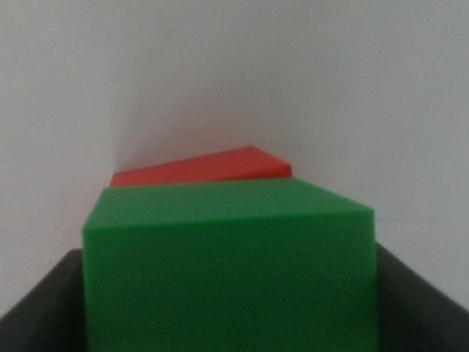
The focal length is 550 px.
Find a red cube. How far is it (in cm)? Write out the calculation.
Pixel: (205, 166)
Opposite edges: (129, 170), (284, 161)
Apparent size = √((284 - 129)² + (170 - 161)²) = 155 px
Actual size ≈ 5.2 cm
Distance = focal length × actual size / apparent size = 550 × 5.2 / 155 = 18.5 cm
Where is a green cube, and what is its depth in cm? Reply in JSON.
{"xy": [230, 285], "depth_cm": 9.4}
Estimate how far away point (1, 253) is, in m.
0.178
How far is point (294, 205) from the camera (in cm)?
10.9
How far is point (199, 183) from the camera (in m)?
0.169
